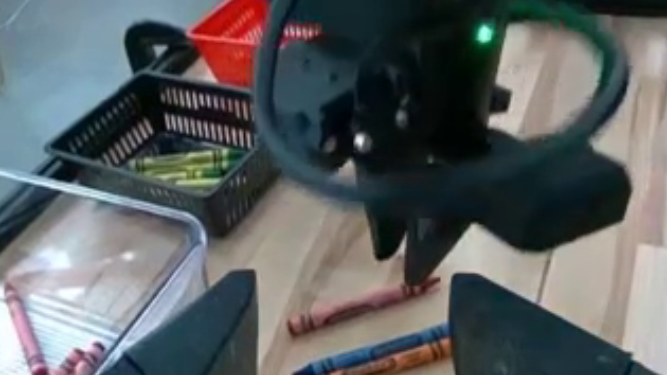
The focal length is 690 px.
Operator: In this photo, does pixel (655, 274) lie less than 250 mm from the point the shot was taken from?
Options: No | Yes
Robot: No
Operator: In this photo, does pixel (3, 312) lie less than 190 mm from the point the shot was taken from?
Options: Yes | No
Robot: No
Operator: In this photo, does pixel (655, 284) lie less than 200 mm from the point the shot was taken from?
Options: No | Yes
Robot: No
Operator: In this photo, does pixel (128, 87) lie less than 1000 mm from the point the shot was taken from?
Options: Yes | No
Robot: Yes
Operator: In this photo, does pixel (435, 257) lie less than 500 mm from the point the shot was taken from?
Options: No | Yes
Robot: Yes
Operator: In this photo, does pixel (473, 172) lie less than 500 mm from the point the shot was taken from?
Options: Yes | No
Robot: Yes
